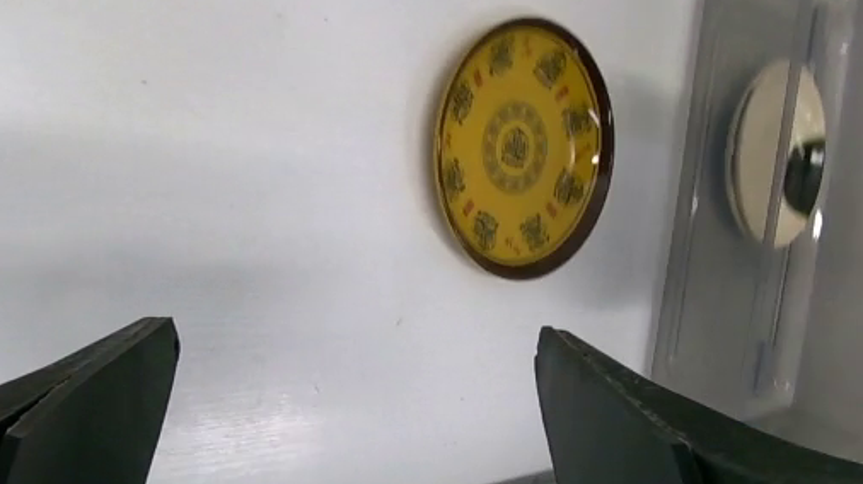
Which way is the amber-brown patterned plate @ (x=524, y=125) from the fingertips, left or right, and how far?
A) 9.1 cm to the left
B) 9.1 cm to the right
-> B)
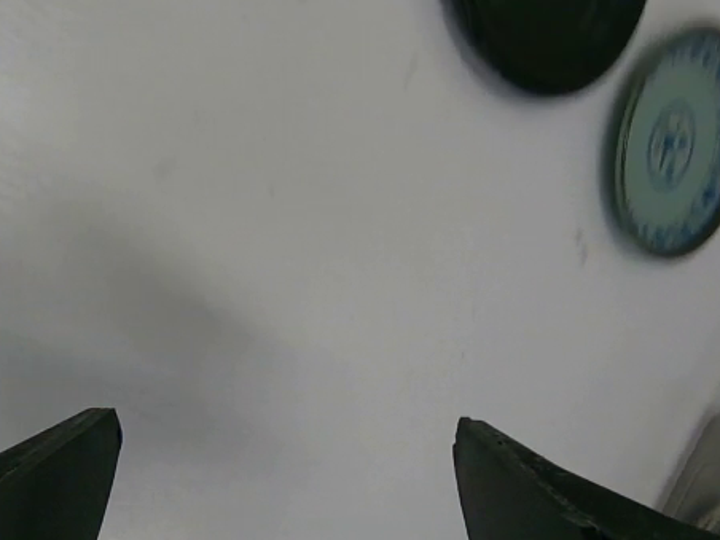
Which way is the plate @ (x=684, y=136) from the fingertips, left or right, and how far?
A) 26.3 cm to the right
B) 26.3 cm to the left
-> A)
